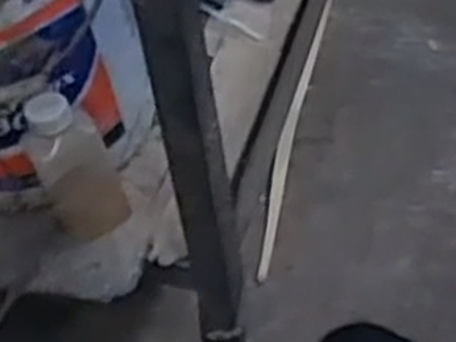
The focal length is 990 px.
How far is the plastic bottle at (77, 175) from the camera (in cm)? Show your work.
Endpoints: (42, 92), (105, 236)
True size ≈ 15.4 cm
Size in pixels = √((105 - 42)² + (236 - 92)²) = 157 px
Distance from the camera = focal length × true size / size in pixels = 990 × 15.4 / 157 = 97.1 cm
